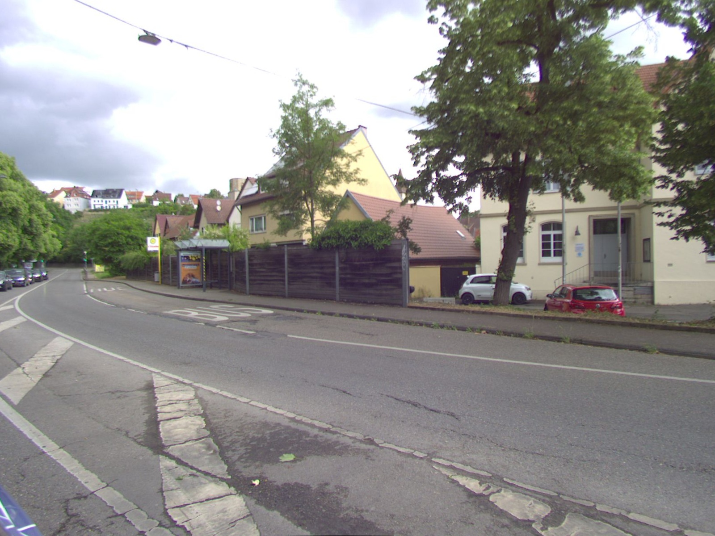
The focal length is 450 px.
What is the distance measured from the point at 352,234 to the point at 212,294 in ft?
30.3

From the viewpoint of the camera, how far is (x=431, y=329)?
10.0 m

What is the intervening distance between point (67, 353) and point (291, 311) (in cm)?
714

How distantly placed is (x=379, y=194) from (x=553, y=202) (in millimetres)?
18075

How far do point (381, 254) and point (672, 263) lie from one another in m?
14.4

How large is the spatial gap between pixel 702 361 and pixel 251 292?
16372 millimetres

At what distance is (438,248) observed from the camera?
31441 millimetres

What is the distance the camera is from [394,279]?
14.0 meters

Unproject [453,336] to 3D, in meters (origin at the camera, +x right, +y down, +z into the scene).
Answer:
(1.97, 1.36, 9.21)

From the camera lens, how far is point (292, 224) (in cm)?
1777

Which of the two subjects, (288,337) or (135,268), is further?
(135,268)

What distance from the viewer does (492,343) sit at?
8.47m

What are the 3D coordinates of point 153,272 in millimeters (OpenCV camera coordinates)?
(-17212, 384, 36960)

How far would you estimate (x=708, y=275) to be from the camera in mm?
19747

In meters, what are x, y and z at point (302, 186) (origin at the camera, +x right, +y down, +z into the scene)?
(-2.13, -3.07, 17.27)

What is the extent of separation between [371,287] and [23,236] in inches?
2442

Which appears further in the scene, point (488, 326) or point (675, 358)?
point (488, 326)

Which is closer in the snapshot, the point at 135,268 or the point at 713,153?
the point at 713,153

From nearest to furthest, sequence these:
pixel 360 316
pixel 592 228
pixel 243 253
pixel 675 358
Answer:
pixel 675 358 < pixel 360 316 < pixel 243 253 < pixel 592 228

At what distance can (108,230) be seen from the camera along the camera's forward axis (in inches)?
1845

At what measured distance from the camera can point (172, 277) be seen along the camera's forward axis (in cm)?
2961

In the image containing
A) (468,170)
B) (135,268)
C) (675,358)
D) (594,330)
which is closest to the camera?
(675,358)

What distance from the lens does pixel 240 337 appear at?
9.62 m
